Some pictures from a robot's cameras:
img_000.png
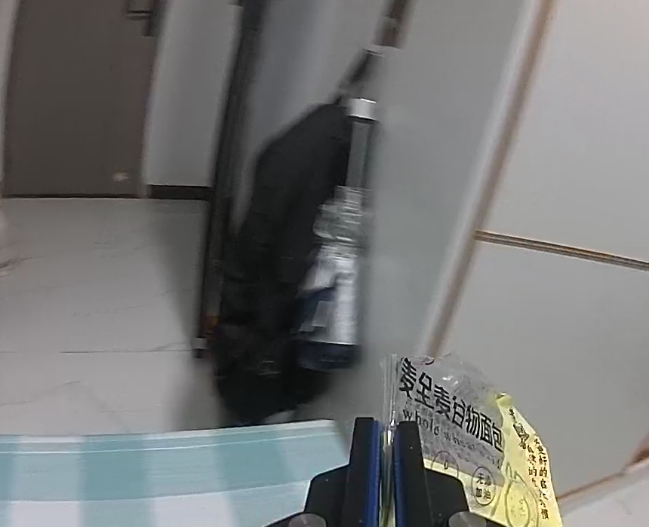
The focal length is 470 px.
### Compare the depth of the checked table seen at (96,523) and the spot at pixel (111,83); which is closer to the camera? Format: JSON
{"estimate": "checked table seen at (96,523)"}

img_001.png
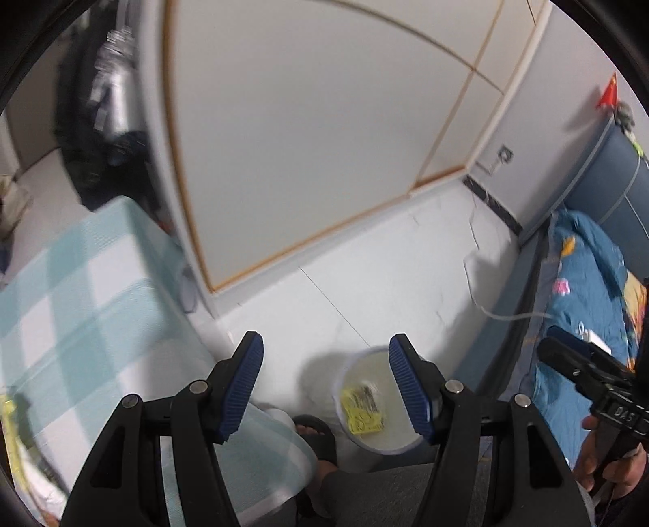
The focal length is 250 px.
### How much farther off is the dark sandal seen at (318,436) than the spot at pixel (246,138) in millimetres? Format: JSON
{"estimate_mm": 150}

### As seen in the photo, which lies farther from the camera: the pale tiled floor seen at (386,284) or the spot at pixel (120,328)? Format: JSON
{"estimate": "pale tiled floor seen at (386,284)"}

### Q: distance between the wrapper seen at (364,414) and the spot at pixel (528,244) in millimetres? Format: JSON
{"estimate_mm": 1159}

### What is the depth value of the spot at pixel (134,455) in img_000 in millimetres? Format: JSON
{"estimate_mm": 404}

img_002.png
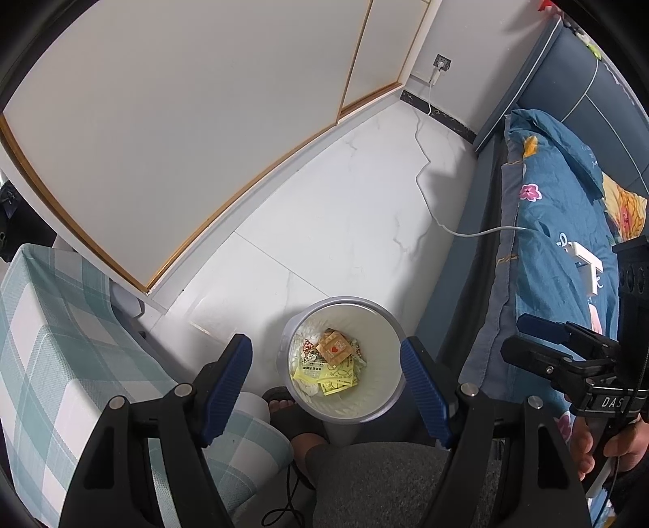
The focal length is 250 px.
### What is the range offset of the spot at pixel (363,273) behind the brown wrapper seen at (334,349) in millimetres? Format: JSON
{"estimate_mm": 141}

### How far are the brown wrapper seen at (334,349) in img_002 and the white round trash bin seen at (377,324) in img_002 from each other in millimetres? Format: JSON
{"estimate_mm": 137}

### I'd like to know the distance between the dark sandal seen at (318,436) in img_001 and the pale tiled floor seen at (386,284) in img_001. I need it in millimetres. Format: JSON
{"estimate_mm": 499}

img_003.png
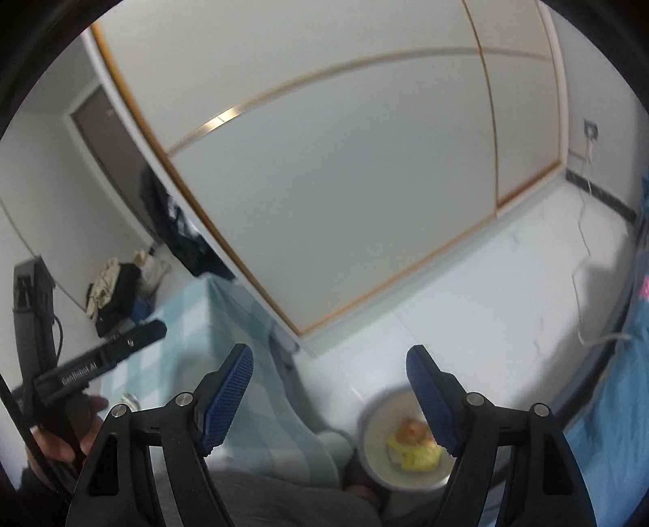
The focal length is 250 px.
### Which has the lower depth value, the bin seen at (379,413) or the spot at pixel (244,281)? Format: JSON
{"estimate": "bin seen at (379,413)"}

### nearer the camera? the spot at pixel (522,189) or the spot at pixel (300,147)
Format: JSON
{"estimate": "spot at pixel (300,147)"}

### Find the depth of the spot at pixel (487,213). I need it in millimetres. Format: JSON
{"estimate_mm": 691}

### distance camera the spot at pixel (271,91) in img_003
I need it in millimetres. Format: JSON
{"estimate_mm": 306}

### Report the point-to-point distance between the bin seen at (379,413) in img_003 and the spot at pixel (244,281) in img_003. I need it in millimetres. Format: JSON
{"estimate_mm": 371}

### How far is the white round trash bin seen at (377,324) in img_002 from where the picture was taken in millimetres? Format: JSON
{"estimate_mm": 433}

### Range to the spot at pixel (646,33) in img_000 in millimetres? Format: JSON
{"estimate_mm": 362}

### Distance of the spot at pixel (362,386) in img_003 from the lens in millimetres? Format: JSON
{"estimate_mm": 640}

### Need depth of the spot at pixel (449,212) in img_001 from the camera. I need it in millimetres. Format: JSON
{"estimate_mm": 1098}

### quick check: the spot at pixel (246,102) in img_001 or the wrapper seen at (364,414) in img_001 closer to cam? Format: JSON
{"estimate": "spot at pixel (246,102) in img_001"}

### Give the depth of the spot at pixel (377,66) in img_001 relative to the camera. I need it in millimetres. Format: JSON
{"estimate_mm": 308}

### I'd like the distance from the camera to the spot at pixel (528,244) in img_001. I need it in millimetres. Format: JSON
{"estimate_mm": 957}

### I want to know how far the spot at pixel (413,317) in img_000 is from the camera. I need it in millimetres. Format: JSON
{"estimate_mm": 471}

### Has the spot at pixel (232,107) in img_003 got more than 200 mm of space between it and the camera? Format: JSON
{"estimate": true}

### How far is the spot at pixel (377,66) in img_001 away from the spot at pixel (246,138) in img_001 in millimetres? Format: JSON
{"estimate_mm": 259}

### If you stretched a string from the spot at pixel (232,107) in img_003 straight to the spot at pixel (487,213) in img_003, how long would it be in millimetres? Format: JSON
{"estimate_mm": 780}

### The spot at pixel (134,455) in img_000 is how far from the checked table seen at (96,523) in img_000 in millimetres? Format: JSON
{"estimate_mm": 89}

